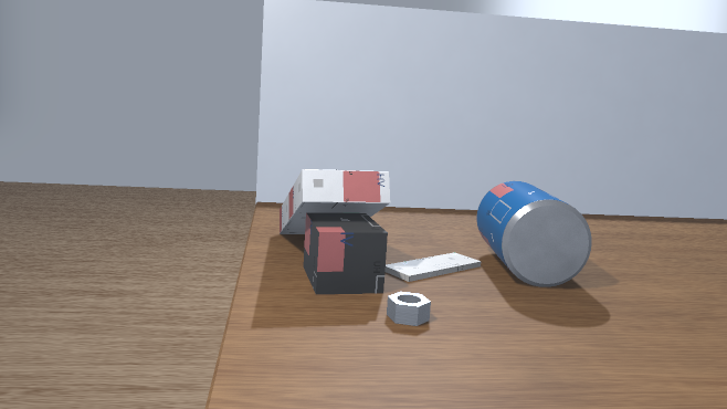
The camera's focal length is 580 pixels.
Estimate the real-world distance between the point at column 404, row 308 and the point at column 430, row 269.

approx. 11.7 cm

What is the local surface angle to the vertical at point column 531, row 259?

approx. 0 deg

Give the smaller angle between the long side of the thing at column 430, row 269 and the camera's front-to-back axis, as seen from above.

approx. 50 deg

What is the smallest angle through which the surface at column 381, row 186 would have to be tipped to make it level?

approx. 67 deg

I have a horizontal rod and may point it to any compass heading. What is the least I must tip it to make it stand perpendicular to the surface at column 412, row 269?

approx. 89 deg

